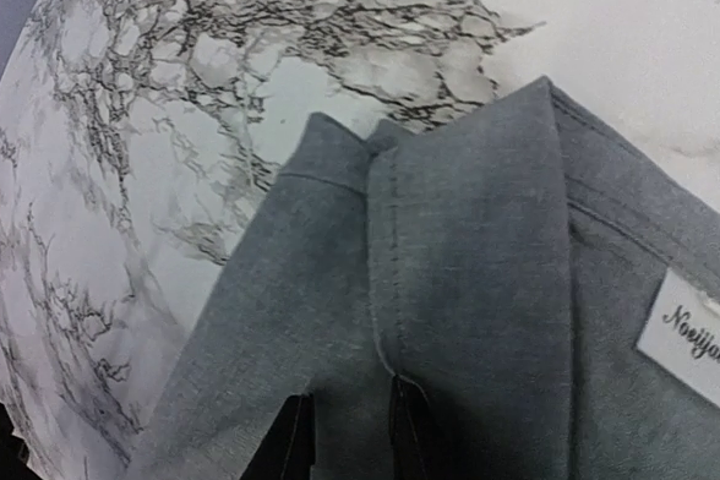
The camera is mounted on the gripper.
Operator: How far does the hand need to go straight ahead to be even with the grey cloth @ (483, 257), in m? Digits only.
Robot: 0.025
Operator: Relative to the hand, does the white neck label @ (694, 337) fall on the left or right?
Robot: right
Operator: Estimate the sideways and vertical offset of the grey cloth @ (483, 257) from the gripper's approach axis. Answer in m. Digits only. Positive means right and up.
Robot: (0.035, 0.028)
